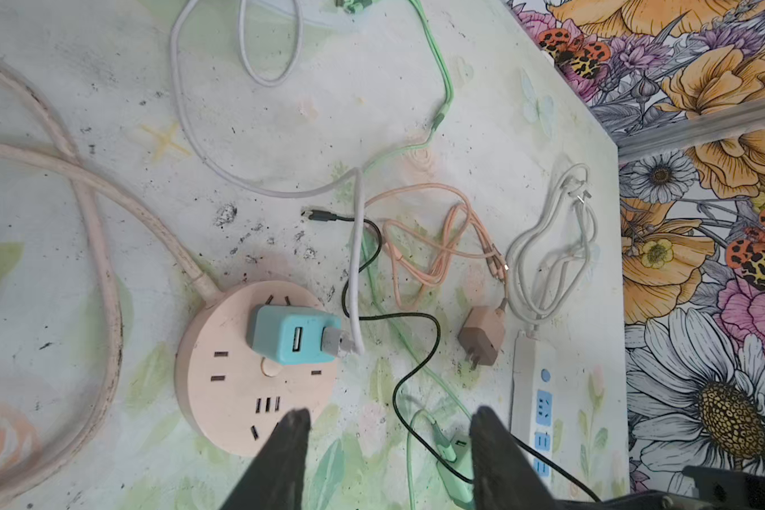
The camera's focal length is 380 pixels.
### To line up with the white power strip, should the gripper slide right or left?
right

### Is the pink socket board located at (233, 401) left or right of the fingertips from this viewpoint?
left

### If the gripper moves 0.16 meters forward, will its fingertips overshoot the plug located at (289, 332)? Yes or no?
yes

